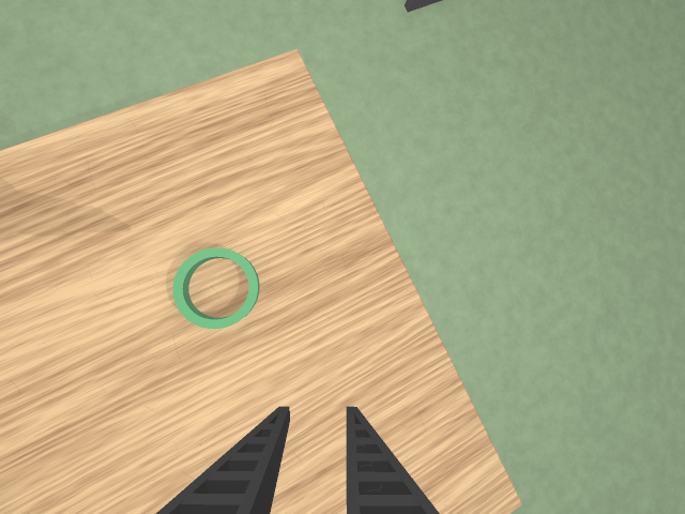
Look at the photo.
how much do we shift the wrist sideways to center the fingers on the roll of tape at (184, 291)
18.4 cm left.

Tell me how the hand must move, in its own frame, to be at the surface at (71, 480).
The move is 30.3 cm left, 23.1 cm down and 21.5 cm forward.

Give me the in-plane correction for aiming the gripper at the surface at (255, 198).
Move 11.1 cm left and 9.1 cm up.

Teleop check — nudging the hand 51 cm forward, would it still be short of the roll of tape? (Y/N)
N.

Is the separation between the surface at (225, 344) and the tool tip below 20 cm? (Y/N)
N.

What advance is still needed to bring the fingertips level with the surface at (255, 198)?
32.5 cm more.

